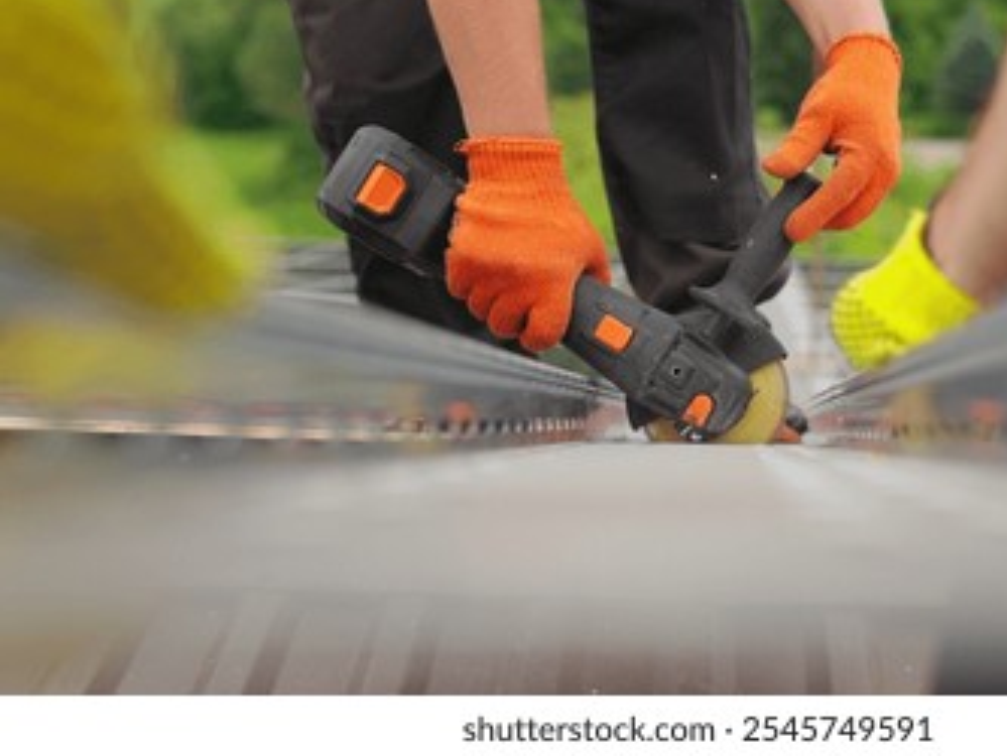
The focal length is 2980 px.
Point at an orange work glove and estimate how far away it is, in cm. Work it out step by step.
Location: (521, 240)
Edge pixels: (509, 140), (533, 349)
Size in pixels = √((533 - 509)² + (349 - 140)²) = 210 px
Physical size ≈ 13.5 cm
Depth = focal length × physical size / size in pixels = 2980 × 13.5 / 210 = 191.6 cm
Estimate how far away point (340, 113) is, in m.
2.07
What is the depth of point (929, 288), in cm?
179.9
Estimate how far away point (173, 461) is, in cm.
130.0
